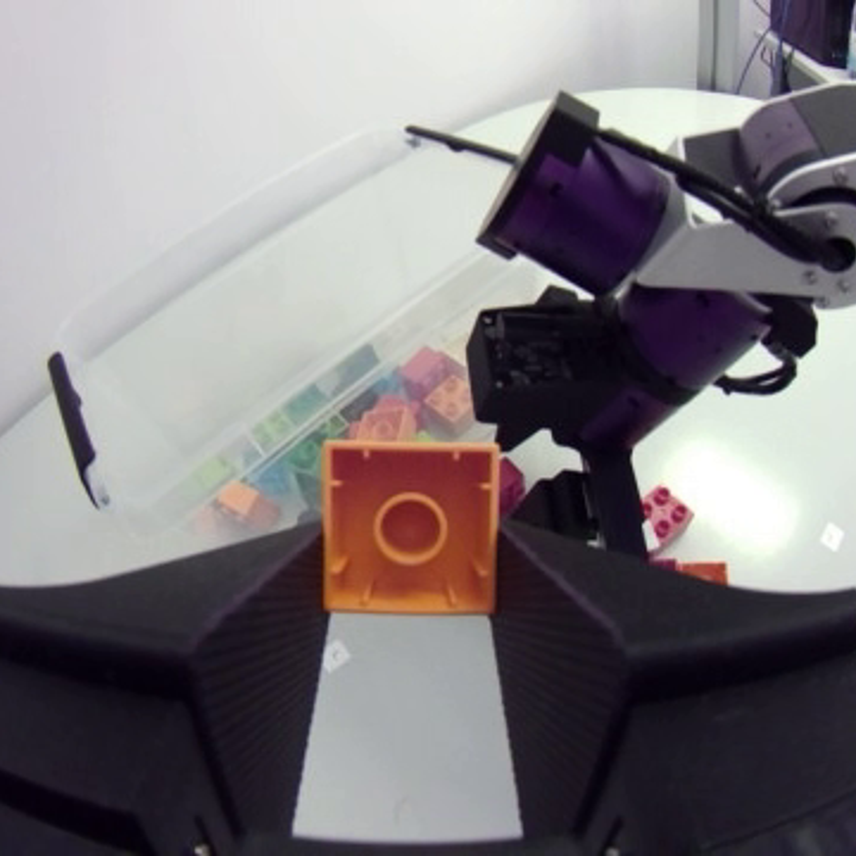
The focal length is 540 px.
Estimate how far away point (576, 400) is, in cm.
22.0
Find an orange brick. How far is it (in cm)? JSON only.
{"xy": [412, 524], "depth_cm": 9.9}
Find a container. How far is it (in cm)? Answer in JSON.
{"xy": [241, 238], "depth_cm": 34.3}
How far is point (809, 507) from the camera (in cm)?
29.1
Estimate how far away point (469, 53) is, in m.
0.684
